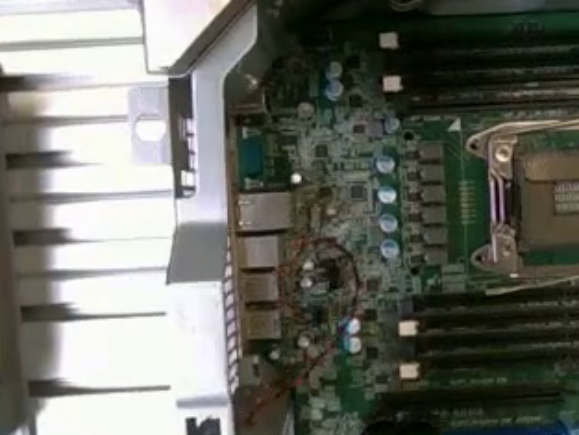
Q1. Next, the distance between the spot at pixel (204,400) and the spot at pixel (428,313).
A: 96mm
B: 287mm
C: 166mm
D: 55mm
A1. C

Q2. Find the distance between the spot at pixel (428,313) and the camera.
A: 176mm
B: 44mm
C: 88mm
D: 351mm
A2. D

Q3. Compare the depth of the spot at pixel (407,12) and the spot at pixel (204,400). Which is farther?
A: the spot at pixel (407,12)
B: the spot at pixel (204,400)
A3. A

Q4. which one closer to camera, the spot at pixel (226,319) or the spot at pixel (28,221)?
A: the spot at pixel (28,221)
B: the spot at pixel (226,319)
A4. B

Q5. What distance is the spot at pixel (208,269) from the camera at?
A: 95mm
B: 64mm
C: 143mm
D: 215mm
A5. D

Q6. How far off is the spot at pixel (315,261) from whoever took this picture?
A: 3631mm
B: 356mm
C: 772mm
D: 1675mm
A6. B

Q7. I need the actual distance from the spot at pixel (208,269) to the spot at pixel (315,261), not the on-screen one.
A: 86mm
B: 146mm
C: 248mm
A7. B

